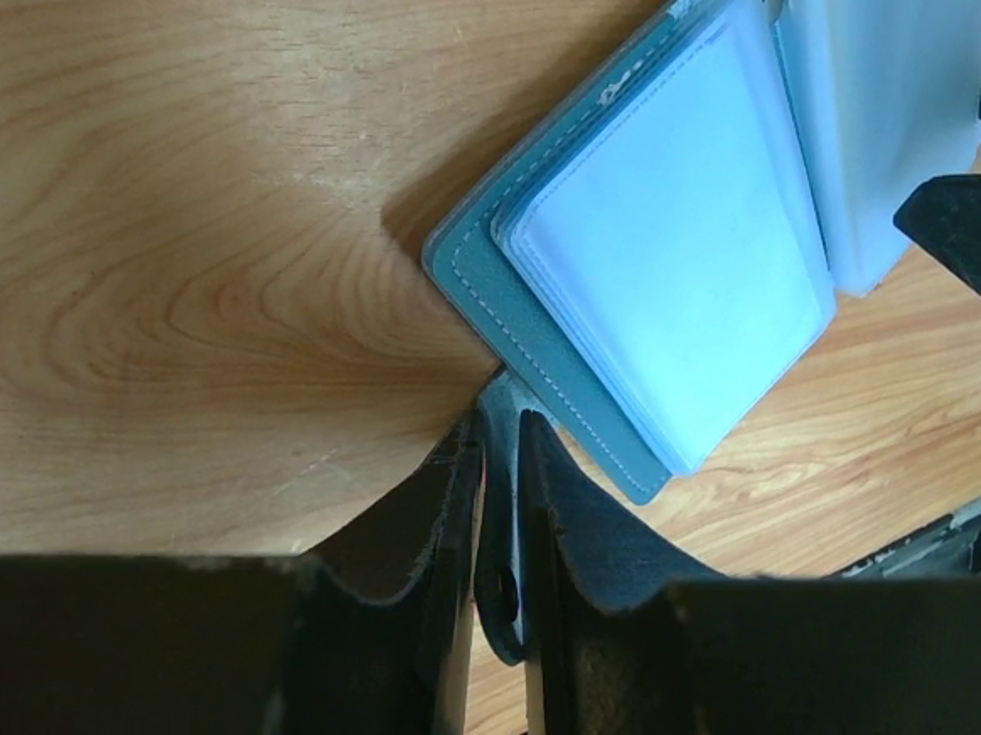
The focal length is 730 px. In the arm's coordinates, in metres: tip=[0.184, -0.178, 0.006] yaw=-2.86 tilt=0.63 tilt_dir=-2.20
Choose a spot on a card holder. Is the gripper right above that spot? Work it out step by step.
Card holder: pixel (641, 255)
Spot straight below the gripper: (486, 411)
Offset right in the picture ~ 0.026 m
Offset up in the picture ~ 0.035 m
Picture right, in the arm's axes = (cos(yaw), sin(yaw)) = (cos(-2.86), sin(-2.86)) = (-0.961, -0.278)
Picture up, in the arm's axes = (-sin(yaw), cos(yaw)) = (0.278, -0.961)
Move = offset right * picture right + offset up * picture up = 0.026 * (-0.961, -0.278) + 0.035 * (0.278, -0.961) = (-0.015, -0.041) m
Target = tip + move = (0.184, -0.178) + (-0.015, -0.041) = (0.169, -0.219) m
Distance to move = sqrt((-0.015)**2 + (-0.041)**2) = 0.044 m
Lined up (within 0.02 m)? 0.044 >= 0.02, so no
